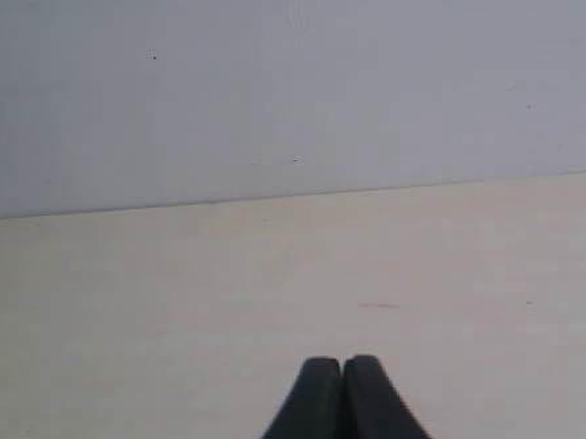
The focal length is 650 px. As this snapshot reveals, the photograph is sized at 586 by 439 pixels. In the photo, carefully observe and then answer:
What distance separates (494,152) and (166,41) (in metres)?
0.302

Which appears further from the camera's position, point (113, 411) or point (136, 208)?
point (136, 208)

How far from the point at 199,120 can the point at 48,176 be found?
17.8 centimetres

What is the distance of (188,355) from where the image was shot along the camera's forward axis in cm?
53.7

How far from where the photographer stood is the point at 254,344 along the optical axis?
20.89 inches

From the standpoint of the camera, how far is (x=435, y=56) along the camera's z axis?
523 mm

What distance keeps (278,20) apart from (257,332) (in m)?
0.251

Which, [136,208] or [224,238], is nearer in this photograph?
[224,238]

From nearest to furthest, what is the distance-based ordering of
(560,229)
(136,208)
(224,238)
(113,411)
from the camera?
(113,411) → (560,229) → (224,238) → (136,208)

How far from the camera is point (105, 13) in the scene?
530mm

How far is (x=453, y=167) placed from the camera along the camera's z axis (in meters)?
0.604

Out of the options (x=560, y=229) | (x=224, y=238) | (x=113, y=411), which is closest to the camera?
(x=113, y=411)

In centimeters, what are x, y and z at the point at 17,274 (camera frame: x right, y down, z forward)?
(-26.3, 5.3, 64.9)

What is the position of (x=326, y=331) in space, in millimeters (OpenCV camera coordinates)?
(27, 90, 525)

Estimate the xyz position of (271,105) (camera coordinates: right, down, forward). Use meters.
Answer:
(-0.018, -0.100, 0.575)

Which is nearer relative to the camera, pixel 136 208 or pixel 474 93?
pixel 474 93

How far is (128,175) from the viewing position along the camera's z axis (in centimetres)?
65.5

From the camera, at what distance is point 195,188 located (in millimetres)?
659

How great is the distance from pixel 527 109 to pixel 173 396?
14.75 inches

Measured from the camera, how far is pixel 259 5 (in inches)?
20.02

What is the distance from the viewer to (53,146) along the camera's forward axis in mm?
638

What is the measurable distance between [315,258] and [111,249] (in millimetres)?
206

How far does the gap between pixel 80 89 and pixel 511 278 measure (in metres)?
0.403
